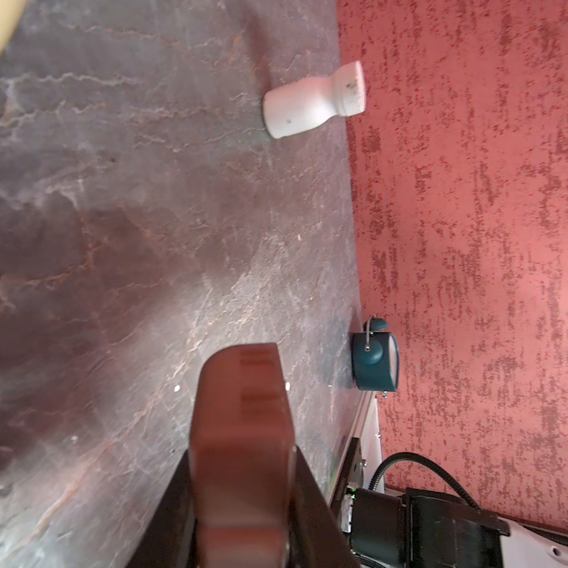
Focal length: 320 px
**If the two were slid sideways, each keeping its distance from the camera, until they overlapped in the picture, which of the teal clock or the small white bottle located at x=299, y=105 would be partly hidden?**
the teal clock

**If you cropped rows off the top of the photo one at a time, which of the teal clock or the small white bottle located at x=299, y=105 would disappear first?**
the small white bottle

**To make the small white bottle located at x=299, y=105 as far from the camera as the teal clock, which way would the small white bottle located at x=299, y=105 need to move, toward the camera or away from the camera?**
away from the camera

